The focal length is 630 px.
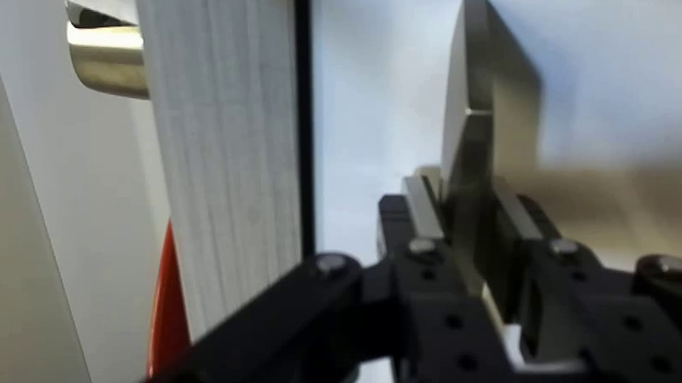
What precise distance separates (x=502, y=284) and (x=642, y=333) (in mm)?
51

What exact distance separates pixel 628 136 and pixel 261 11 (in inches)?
3.70

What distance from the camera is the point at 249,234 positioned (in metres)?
0.18

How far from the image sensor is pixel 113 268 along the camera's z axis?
1051mm

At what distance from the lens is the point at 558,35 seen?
143 mm

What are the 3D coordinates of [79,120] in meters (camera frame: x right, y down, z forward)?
(-0.372, -0.101, 0.884)

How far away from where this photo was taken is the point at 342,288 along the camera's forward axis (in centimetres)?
11.4

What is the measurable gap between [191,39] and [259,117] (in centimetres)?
2.5

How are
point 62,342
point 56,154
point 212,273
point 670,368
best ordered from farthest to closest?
point 62,342 → point 56,154 → point 212,273 → point 670,368

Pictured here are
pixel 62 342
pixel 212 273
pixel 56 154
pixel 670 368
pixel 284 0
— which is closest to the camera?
pixel 670 368

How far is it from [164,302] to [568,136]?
0.509 feet

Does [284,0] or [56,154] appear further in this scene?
[56,154]

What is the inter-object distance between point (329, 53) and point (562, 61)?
5.5cm

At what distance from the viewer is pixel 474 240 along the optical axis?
0.503 feet

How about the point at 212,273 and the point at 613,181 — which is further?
the point at 212,273

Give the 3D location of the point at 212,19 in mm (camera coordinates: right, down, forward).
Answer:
(-30, -40, 144)

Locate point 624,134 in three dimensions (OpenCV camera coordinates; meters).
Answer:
(0.070, -0.014, 0.154)

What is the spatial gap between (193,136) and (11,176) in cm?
86.7

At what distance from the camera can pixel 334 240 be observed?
183 mm

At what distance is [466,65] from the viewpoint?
0.431 feet

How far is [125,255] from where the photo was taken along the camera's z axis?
1.03 metres

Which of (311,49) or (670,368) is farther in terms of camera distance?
(311,49)

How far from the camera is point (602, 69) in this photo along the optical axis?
14.5 cm
